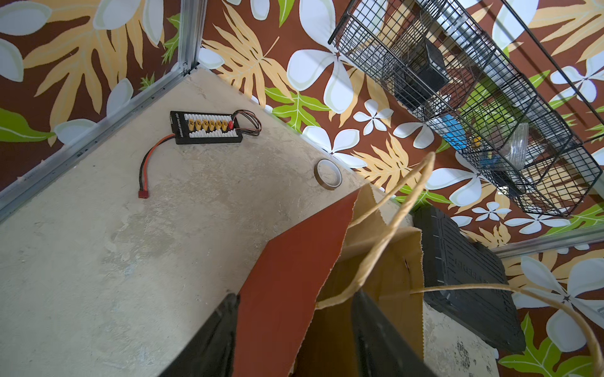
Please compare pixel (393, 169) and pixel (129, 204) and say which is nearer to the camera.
Pixel (129, 204) is closer.
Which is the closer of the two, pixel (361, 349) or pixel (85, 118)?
Pixel (361, 349) sits closer.
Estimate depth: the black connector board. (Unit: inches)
Estimated at 18.0 inches.
